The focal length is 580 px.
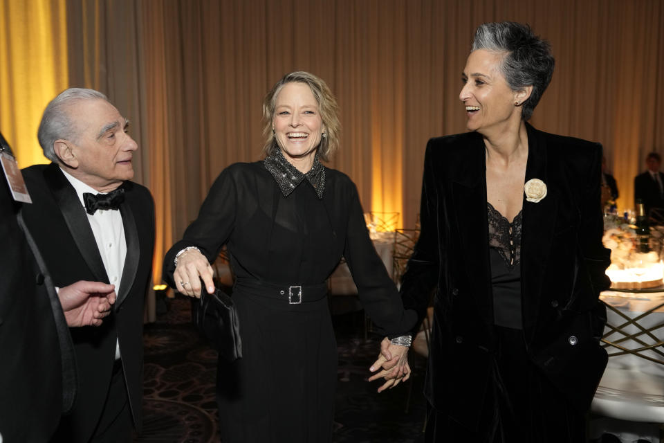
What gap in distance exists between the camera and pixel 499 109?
182cm

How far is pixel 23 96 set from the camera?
4258 mm

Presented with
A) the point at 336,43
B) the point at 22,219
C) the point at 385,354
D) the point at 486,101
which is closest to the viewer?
the point at 22,219

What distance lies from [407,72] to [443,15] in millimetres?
1096

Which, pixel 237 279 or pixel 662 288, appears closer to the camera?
pixel 237 279

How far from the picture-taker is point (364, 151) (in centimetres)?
914

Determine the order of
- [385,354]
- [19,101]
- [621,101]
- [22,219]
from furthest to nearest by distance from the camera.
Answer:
[621,101] → [19,101] → [385,354] → [22,219]

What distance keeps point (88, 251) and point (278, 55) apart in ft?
22.9

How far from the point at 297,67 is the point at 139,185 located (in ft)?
21.8

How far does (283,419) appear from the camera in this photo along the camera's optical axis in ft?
6.48

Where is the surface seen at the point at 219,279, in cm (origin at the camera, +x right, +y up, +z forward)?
(-107, -55, 548)

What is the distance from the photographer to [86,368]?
1897mm

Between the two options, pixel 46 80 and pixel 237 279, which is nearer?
pixel 237 279

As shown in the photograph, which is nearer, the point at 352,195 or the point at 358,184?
the point at 352,195

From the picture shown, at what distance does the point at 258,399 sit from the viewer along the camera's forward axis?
1.95m

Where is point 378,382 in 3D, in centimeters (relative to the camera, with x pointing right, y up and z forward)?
(36, -124, 443)

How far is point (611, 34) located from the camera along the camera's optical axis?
10.5 meters

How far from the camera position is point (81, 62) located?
4961mm

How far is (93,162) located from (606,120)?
10.7 metres

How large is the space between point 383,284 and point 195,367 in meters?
3.06

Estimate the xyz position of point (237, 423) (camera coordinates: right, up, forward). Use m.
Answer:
(-0.32, -0.68, 1.94)

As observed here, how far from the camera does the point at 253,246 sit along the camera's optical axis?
200 cm

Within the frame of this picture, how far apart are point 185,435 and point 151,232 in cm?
183
